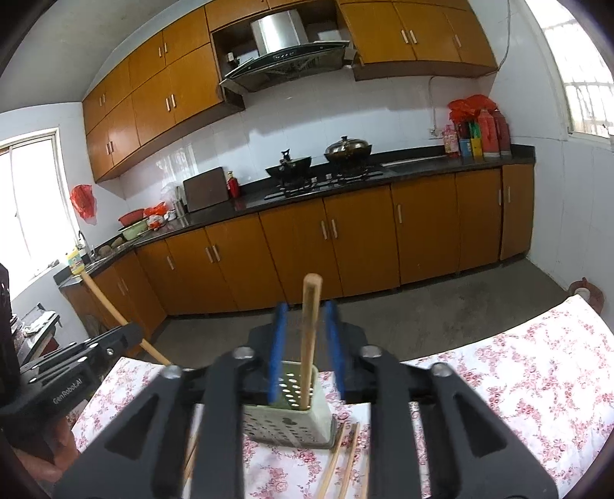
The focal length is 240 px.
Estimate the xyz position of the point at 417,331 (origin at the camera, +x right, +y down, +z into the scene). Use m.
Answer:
(0.608, 0.441, 1.129)

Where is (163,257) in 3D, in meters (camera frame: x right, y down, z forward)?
(-1.050, 0.051, 1.514)

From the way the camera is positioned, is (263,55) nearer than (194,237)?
Yes

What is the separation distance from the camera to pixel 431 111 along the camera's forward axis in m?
1.423

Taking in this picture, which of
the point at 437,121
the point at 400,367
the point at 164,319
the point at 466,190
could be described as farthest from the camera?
the point at 164,319

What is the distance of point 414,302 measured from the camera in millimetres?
1345

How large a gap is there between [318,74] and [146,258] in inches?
76.83

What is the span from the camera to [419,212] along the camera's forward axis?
122.6 cm

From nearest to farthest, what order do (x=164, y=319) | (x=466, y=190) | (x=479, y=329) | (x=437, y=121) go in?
(x=479, y=329) → (x=466, y=190) → (x=437, y=121) → (x=164, y=319)

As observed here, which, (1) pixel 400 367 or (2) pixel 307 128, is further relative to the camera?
(2) pixel 307 128

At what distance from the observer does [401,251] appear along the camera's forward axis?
1.339 metres

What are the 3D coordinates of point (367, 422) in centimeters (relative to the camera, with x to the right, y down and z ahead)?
(8.7, 24.4, 26.2)

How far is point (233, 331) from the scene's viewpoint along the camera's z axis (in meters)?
1.524

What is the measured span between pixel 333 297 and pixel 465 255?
0.942 metres

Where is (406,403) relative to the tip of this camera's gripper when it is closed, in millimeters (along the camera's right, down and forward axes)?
(29, 9, -75)

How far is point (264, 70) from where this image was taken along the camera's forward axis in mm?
1137

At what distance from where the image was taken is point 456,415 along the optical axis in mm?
46

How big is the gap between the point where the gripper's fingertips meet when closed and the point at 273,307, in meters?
1.528

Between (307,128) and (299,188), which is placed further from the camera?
(307,128)

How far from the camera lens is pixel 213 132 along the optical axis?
168.1 centimetres

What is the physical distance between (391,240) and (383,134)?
86.0 centimetres

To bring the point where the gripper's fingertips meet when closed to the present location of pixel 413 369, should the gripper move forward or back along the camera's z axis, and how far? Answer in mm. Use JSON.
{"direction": "back", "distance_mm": 56}

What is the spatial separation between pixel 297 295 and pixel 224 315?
0.654 meters

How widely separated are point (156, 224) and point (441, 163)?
2.312 metres

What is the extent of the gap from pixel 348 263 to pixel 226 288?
0.843 metres

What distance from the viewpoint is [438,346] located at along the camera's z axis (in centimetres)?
98.9

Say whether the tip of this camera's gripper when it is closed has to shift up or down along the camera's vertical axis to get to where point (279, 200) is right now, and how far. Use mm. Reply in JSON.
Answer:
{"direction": "up", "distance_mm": 310}
